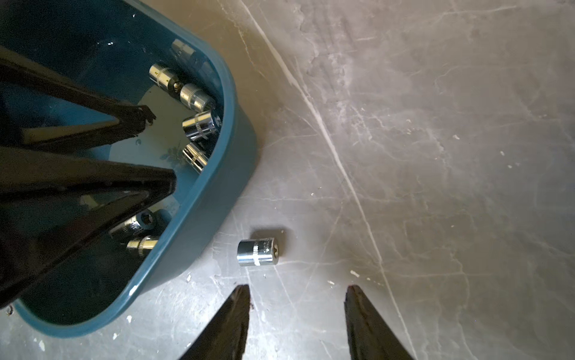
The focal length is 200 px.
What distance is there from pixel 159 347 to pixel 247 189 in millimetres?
134

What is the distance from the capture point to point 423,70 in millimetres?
156

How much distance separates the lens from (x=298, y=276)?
14.8 cm

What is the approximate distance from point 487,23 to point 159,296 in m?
0.326

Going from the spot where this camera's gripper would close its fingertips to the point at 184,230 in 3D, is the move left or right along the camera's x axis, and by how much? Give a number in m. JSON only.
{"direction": "left", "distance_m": 0.055}

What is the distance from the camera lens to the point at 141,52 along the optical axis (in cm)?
20.4

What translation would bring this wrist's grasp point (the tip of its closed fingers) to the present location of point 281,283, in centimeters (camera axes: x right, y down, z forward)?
(-0.8, 1.9, 5.4)

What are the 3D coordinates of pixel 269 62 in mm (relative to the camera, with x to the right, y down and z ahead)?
(-20, -98, 181)

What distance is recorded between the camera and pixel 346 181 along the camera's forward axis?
15.3cm

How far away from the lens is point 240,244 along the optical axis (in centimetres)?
14.7

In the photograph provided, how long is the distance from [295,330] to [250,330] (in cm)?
3.3

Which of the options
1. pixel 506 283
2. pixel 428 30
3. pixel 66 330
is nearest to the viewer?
pixel 66 330

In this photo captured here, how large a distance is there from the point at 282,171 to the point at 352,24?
131mm

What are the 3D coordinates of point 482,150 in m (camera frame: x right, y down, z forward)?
(0.132, -0.020, 0.140)

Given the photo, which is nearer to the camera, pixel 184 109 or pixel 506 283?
pixel 506 283

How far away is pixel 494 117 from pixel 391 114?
0.068m

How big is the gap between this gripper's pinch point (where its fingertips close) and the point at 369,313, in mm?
36

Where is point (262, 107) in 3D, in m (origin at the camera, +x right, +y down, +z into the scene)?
(-0.025, -0.059, 0.175)

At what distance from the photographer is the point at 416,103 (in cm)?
15.2

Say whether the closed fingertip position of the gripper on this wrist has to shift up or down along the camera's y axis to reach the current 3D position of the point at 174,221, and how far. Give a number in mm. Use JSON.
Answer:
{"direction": "up", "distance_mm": 32}

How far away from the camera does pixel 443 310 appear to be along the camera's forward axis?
12.9 cm

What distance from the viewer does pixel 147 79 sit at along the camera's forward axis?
0.652 feet

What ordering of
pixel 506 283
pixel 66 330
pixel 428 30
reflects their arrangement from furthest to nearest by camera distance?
pixel 428 30 > pixel 506 283 > pixel 66 330

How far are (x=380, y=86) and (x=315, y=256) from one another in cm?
13.2

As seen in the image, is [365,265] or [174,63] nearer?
[365,265]

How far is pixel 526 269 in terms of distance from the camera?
12.5 centimetres

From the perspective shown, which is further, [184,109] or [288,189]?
[184,109]
